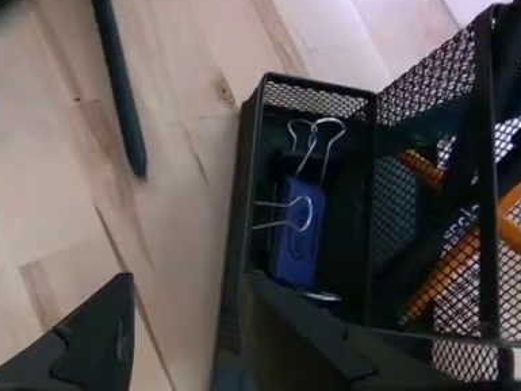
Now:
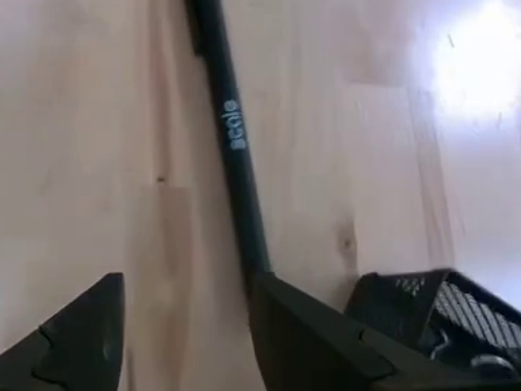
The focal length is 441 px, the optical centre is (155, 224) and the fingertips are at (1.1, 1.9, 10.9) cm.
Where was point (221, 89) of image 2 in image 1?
[101, 8]
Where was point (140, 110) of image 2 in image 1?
[44, 58]
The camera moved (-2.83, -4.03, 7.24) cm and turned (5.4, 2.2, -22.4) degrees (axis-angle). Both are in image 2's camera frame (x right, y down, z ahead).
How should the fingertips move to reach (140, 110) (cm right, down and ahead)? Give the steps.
Match in image 1: (44, 58)
Lens distortion: small
Corrected for the turn = (44, 58) rotated by (-5.4, -2.2, 22.4) degrees = (93, 70)
Shift in x = 93 - 140 = -47 px
Pixels from centre = 93 - 155 = -62 px
Depth = (focal length · move right - pixels from centre · move ahead) / shift = (441 · (-2.83) - (-62) · 7.24) / (-47) = (-1248.03 - (-448.88)) / (-47) = -799.15 / (-47) = 17.0 cm
Right of the camera = (x - centre x) · depth / focal length = (140 - 155) · 17.0 / 441 = -0.6 cm
Down from the camera = (y - centre y) · depth / focal length = (110 - 224) · 17.0 / 441 = -4.4 cm
Offset = (right, down, depth) - fingertips = (-0.6, -4.4, 17.0) - (1.1, 1.9, 10.9) = (-1.7, -6.3, 6.1) cm
Would the fingertips close on that exact spot? no
